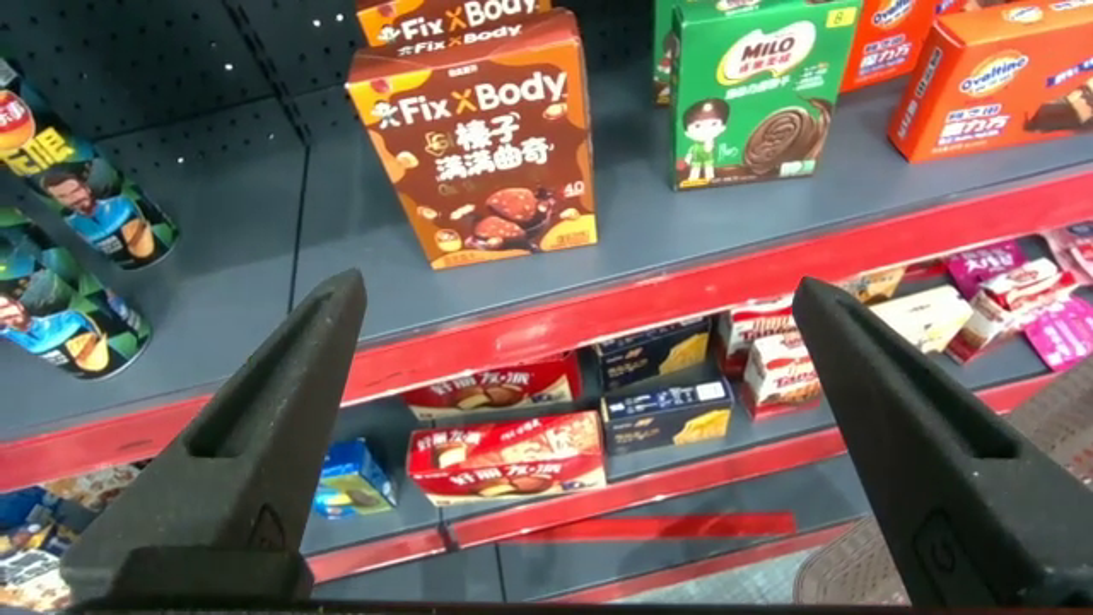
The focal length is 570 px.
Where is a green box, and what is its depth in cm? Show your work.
Position in the image: (750, 86)
Opposite edges: (670, 98), (839, 89)
Size in the image = √((839 - 670)² + (98 - 89)²) = 169 px
Real size ≈ 11.8 cm
Depth = focal length · real size / size in the image = 570 · 11.8 / 169 = 39.8 cm
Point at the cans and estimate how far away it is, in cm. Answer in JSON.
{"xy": [94, 188], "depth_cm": 45.5}
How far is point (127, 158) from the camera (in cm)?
59.0
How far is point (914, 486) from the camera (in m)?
0.08
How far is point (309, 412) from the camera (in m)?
0.09
